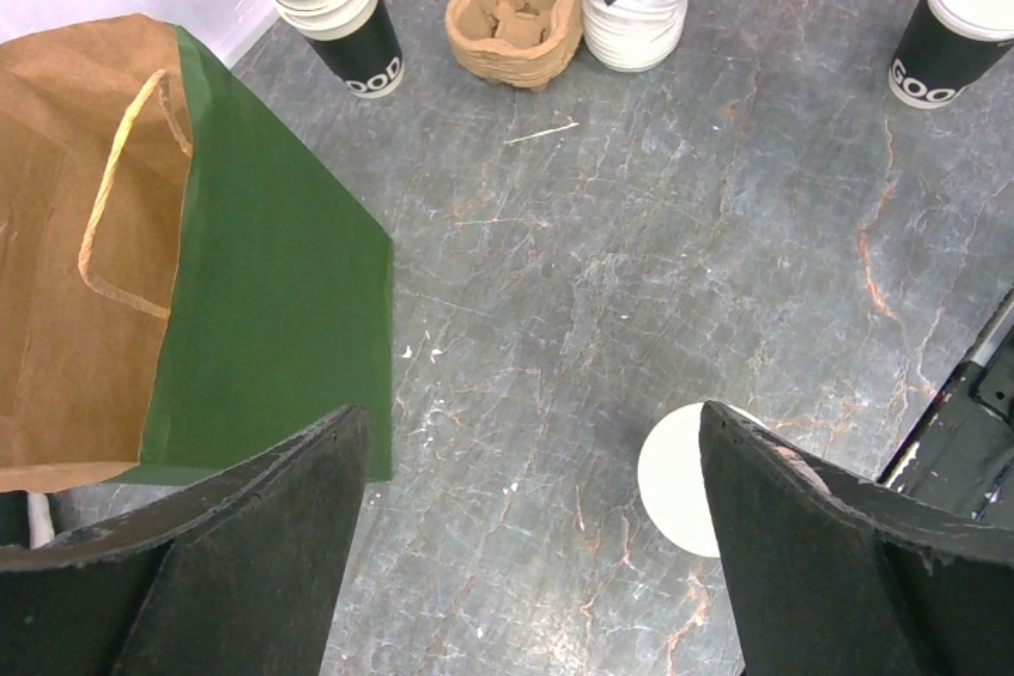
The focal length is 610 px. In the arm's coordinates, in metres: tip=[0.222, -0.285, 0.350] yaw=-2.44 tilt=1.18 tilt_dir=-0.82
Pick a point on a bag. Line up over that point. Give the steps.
Bag: at (120, 278)
Where the gripper would land: (594, 487)
Error right in the image ~ -0.278 m
Error up in the image ~ 0.121 m
Image right, in the arm's axes = (cos(yaw), sin(yaw)) = (cos(-2.44), sin(-2.44)) = (-0.764, -0.645)
Image up, in the arm's axes = (-sin(yaw), cos(yaw)) = (0.645, -0.764)
Move = error right * image right + error up * image up = -0.278 * (-0.764, -0.645) + 0.121 * (0.645, -0.764) = (0.290, 0.087) m
Target = tip + move = (0.222, -0.285) + (0.290, 0.087) = (0.512, -0.198) m
Length of the move = sqrt(0.290**2 + 0.087**2) = 0.303 m
Lined up to begin with (within 0.02 m)? 0.303 >= 0.02, so no
